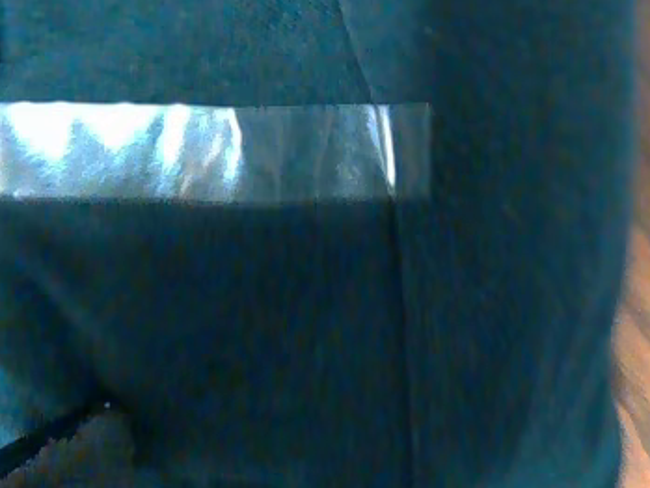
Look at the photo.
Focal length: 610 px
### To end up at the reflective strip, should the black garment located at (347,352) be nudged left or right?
left

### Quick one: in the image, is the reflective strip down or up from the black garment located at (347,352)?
up

